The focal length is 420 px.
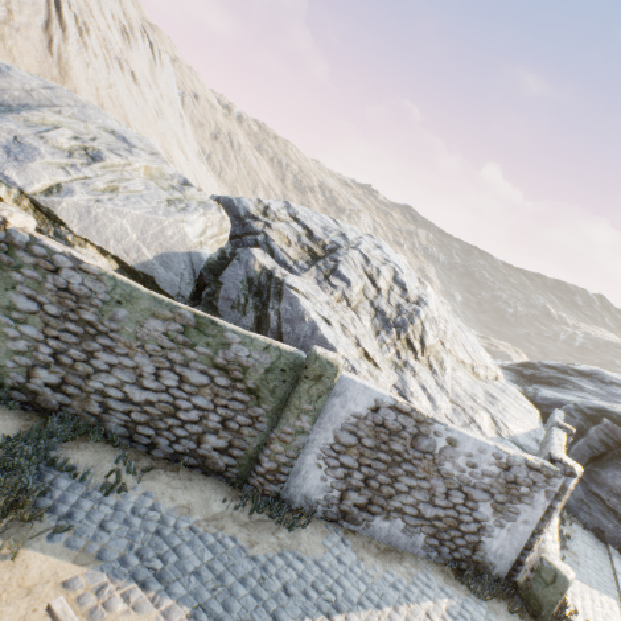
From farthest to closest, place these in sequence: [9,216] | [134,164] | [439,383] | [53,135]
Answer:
[439,383] > [134,164] > [53,135] > [9,216]

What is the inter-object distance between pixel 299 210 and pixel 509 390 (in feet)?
44.4

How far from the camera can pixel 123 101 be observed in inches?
1521

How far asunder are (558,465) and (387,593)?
4586 mm

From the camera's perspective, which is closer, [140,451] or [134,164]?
[140,451]

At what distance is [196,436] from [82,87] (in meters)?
33.4

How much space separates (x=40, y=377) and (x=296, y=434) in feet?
15.9

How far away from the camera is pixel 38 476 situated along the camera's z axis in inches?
276

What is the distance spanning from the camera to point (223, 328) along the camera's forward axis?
26.9 ft

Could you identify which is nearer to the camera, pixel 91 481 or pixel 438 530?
pixel 91 481

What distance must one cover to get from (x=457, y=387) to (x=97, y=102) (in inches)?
1325

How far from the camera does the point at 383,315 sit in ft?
52.2

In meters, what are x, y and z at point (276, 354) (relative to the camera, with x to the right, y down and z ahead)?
(-0.60, 0.86, 8.22)

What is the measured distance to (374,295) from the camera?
16.7m

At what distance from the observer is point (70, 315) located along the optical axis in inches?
322

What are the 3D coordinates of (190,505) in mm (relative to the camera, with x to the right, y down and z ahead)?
(-2075, 3470, 7705)

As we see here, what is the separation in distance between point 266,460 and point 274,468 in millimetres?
233

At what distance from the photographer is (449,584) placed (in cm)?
843

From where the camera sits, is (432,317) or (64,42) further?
(64,42)

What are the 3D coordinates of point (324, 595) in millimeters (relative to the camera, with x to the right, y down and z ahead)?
(259, 4714, 6908)

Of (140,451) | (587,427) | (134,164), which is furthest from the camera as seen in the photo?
(587,427)

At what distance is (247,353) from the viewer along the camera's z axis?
8.24 metres

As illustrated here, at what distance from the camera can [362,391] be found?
834 centimetres
